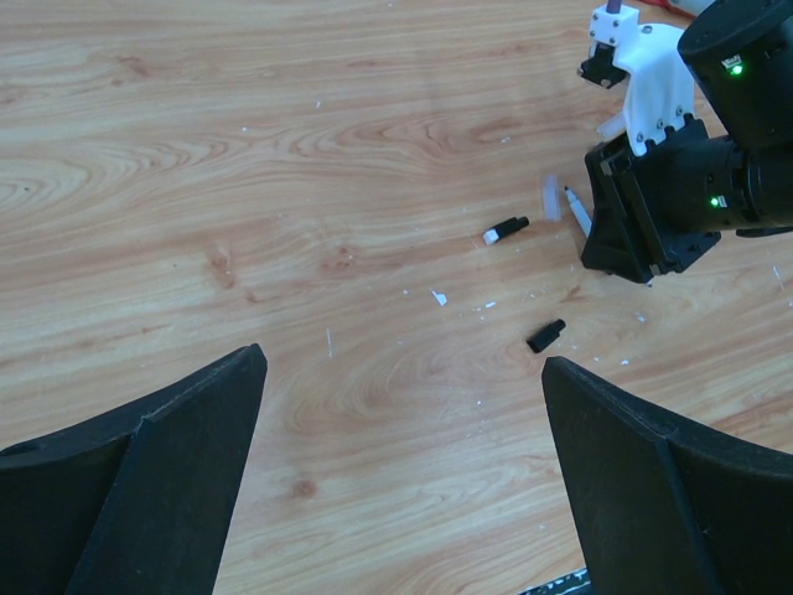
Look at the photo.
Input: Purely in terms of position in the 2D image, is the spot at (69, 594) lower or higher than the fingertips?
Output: lower
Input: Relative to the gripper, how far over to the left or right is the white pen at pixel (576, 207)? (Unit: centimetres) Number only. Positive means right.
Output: 14.5
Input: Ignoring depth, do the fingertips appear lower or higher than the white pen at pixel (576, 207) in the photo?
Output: lower
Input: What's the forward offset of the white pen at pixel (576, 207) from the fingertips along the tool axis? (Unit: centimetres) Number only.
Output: 25.5
